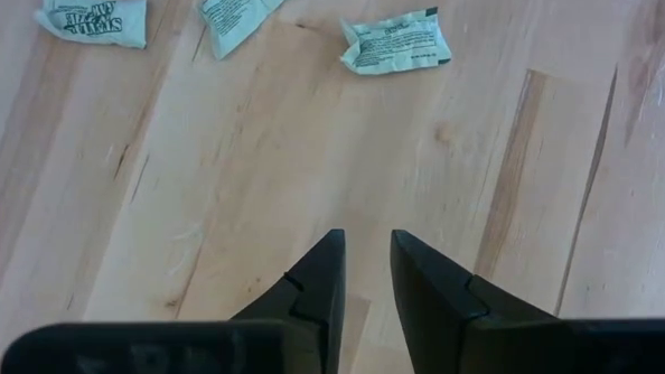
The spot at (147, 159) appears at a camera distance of 18.5 centimeters.
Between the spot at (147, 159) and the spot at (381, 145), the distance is 11.8 centimeters.
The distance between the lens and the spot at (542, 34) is 18.5 centimeters.
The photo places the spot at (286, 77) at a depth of 18.7 centimeters.
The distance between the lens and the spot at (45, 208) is 18.5 centimeters.
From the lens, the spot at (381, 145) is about 18.3 centimeters away.
